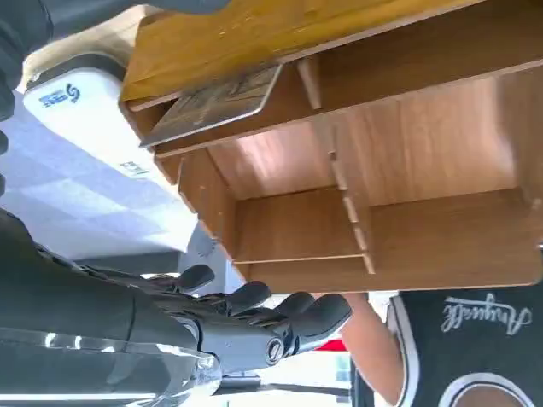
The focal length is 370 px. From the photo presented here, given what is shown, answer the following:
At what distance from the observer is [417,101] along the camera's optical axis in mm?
212

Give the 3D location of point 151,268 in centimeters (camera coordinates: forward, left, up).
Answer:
(368.1, 121.9, -65.8)

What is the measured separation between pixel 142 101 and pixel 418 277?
199 millimetres

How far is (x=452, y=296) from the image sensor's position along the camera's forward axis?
81.5 cm

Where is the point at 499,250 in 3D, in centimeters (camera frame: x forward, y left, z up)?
(23.0, -13.8, -2.9)

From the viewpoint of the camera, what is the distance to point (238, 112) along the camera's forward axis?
0.13m

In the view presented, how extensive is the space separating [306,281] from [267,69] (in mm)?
163

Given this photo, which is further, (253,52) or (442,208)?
(442,208)

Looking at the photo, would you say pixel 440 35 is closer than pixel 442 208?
Yes

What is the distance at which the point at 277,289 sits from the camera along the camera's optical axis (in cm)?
27.8

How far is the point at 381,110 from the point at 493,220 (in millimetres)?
102

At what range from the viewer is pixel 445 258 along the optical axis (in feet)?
0.79

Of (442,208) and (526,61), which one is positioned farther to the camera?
(442,208)

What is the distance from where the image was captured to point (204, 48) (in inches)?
7.01

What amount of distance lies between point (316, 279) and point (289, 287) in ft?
0.07

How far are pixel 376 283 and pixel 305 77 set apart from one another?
0.15 m

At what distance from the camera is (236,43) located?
16.7cm

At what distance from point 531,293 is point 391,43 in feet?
2.67

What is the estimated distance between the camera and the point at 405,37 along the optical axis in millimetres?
173

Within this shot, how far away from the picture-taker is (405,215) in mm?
263

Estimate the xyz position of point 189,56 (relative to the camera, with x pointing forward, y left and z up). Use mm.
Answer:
(180, 40, 72)
